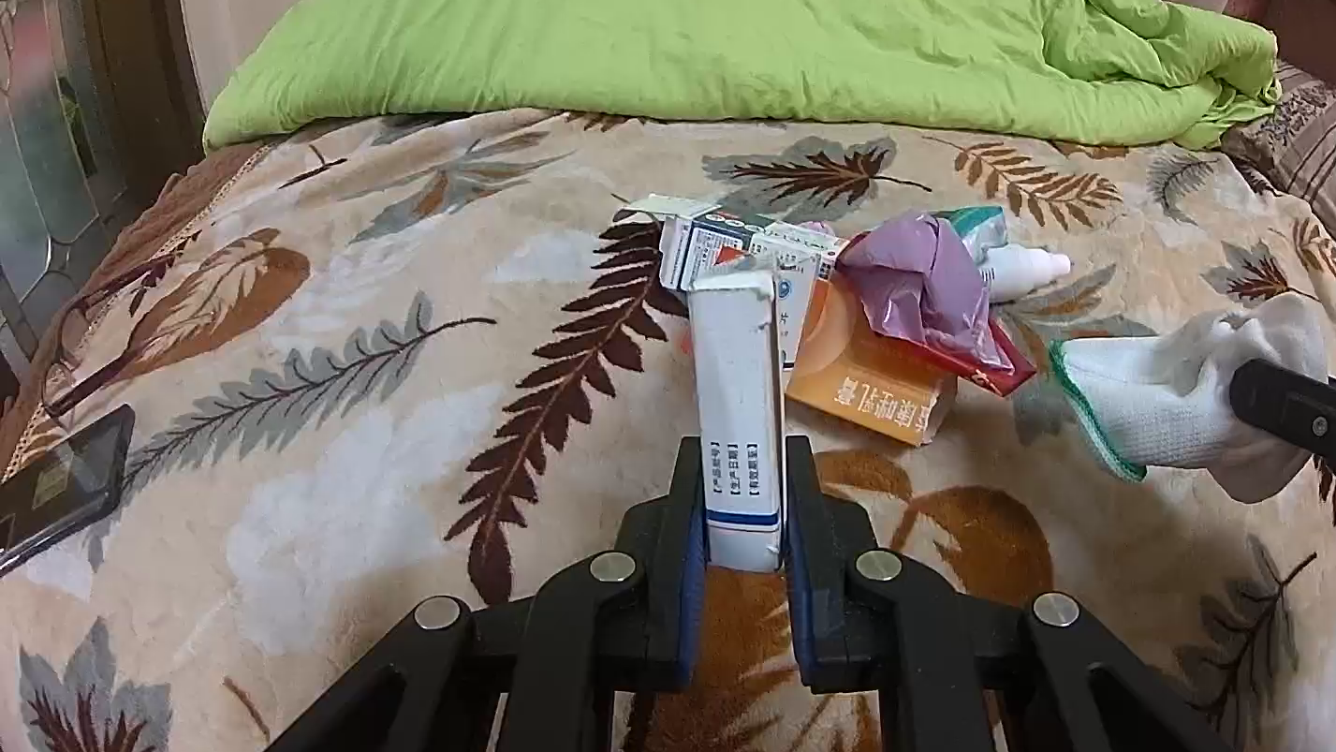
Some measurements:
**How wide does the small white box seen at (730, 301) measure?**
0.5 inches.

**How far do you reckon the small white box seen at (730, 301) is from the leaf-patterned blanket seen at (403, 373)?**
7.6 inches.

